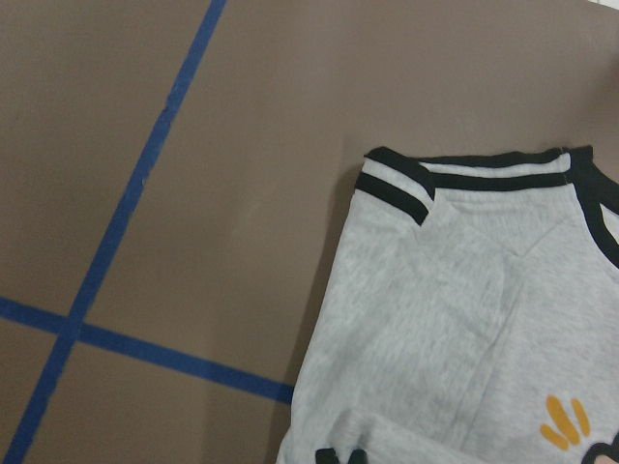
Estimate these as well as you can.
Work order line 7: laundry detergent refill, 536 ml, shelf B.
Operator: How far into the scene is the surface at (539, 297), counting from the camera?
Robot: Approx. 316 mm
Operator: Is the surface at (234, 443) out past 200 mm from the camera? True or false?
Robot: True
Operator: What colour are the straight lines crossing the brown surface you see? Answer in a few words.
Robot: Dark blue.
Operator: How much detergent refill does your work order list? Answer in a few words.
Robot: 536 ml
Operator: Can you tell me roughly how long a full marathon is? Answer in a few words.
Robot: About 42.2 kilometres
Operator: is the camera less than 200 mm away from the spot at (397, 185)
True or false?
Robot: False
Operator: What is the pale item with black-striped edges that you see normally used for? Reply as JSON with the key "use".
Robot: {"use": "wearing on the body"}
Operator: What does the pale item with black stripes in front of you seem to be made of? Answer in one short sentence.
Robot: It seems to be made of soft fabric.
